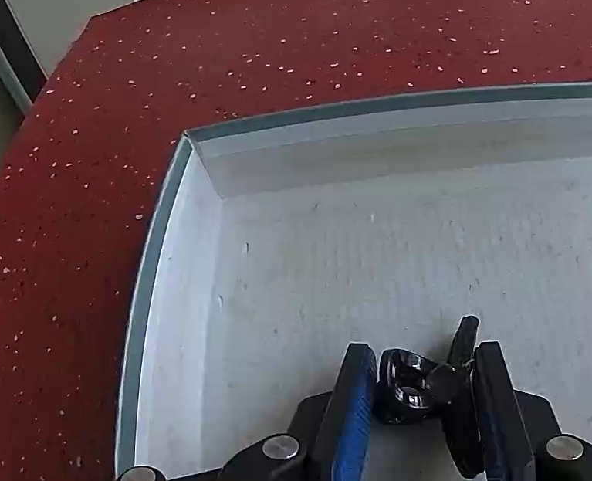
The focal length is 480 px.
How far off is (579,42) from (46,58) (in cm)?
92.4

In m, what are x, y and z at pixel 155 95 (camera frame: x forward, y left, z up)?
(0.247, 0.081, 0.077)

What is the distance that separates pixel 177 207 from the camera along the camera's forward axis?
0.149 m

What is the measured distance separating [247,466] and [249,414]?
0.059 m

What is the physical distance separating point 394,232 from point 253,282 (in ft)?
0.163

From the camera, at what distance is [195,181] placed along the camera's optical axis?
162 millimetres

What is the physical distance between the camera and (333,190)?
170 millimetres

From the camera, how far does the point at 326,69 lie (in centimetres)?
22.2

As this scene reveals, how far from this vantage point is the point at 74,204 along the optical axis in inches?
8.53

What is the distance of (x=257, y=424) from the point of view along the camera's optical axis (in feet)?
0.434

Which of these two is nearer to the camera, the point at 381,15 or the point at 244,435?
the point at 244,435

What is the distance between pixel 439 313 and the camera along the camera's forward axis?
0.135m

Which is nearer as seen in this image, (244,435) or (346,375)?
(346,375)

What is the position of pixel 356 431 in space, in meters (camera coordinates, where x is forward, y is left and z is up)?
(0.088, -0.011, -0.038)

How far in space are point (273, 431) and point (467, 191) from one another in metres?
0.101

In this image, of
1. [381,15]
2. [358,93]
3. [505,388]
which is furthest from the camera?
[381,15]

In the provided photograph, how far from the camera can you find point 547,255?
13.5 centimetres

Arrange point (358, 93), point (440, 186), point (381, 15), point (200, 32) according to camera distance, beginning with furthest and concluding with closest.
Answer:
point (200, 32)
point (381, 15)
point (358, 93)
point (440, 186)

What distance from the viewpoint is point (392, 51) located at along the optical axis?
8.66 inches

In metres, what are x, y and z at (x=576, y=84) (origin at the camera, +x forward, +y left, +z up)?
(0.134, -0.092, 0.054)

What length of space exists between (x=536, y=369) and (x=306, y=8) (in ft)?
0.777

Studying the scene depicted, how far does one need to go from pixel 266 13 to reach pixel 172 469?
250 mm

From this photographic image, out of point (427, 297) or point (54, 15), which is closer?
point (427, 297)
